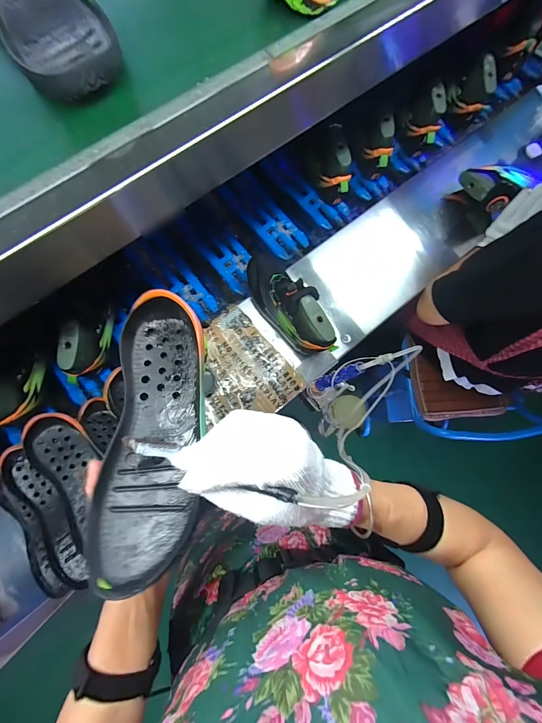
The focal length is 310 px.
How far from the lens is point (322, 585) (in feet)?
0.838

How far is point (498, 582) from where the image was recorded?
270mm

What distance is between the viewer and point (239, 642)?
0.232m

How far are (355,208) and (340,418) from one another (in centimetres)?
72.7

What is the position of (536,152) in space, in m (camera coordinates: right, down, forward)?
(0.720, -0.567, 0.833)

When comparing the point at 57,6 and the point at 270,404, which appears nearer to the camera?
the point at 57,6

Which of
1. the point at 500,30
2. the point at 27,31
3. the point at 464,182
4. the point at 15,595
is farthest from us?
the point at 500,30

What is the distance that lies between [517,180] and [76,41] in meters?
0.853

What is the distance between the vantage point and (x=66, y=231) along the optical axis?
23.62 inches

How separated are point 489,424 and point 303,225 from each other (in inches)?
37.07

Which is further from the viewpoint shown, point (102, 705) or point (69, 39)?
point (69, 39)

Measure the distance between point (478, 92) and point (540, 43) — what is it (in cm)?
40.9

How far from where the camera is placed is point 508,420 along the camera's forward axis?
1.018 metres

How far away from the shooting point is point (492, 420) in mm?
1069

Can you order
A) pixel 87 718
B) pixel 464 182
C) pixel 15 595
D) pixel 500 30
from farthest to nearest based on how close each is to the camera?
1. pixel 500 30
2. pixel 464 182
3. pixel 15 595
4. pixel 87 718

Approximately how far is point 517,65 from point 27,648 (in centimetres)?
342.0

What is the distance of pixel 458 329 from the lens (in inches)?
29.30

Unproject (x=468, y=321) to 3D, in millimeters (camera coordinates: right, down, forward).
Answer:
(462, -92, 714)

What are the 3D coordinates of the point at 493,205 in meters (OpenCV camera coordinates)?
(0.505, -0.355, 0.695)

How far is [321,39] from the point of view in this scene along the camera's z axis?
1.289 ft

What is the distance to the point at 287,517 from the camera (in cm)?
24.6

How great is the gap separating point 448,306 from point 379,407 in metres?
0.637

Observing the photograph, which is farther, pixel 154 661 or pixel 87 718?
pixel 154 661
